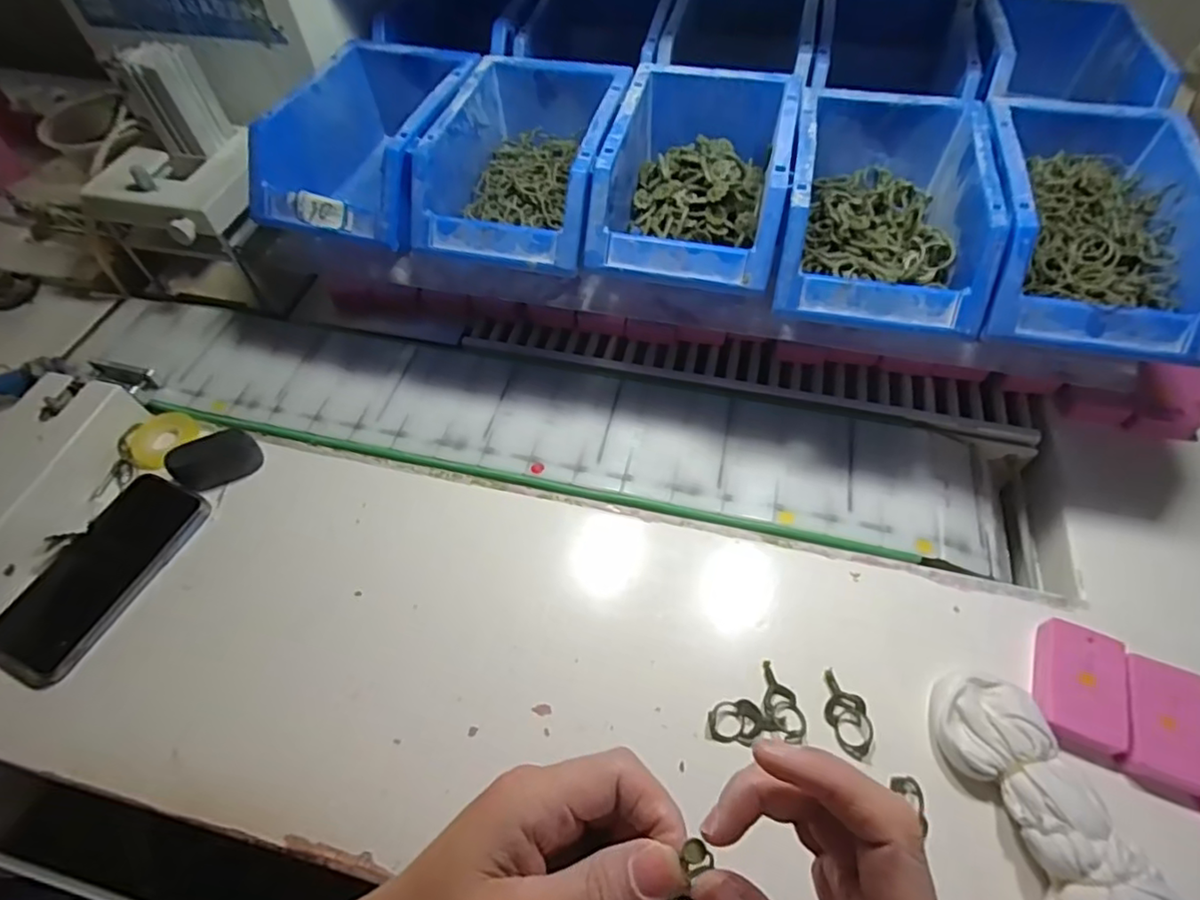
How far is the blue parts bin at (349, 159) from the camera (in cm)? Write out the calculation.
Opposite edges: (252, 215), (478, 58)
Real span ~ 21.8 cm
Apparent span = sqrt((478 - 252)**2 + (215 - 58)**2) = 275 px
Focal length ~ 600 px
Depth = focal length * real span / apparent span = 600 * 21.8 / 275 = 47.6 cm
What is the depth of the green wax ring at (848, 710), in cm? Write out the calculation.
Opposite edges: (832, 669), (861, 761)
Real span ~ 6.0 cm
Apparent span = sqrt((861 - 832)**2 + (761 - 669)**2) = 96 px
Depth = focal length * real span / apparent span = 600 * 6.0 / 96 = 37.5 cm
